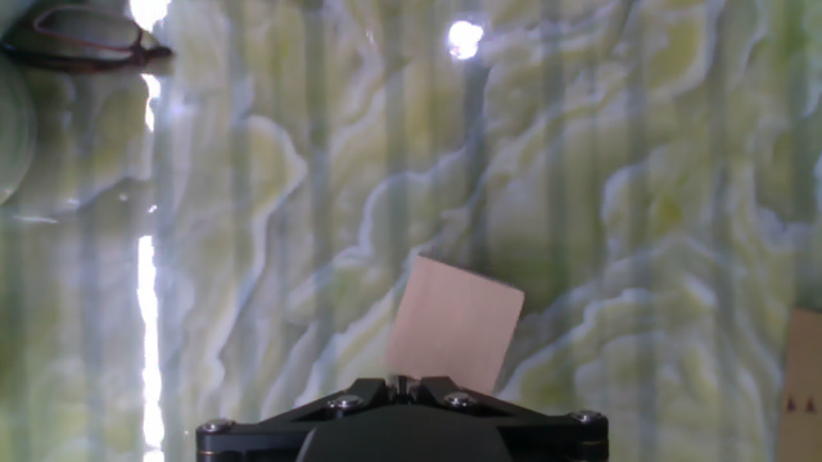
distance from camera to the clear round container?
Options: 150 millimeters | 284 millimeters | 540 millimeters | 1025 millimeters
284 millimeters

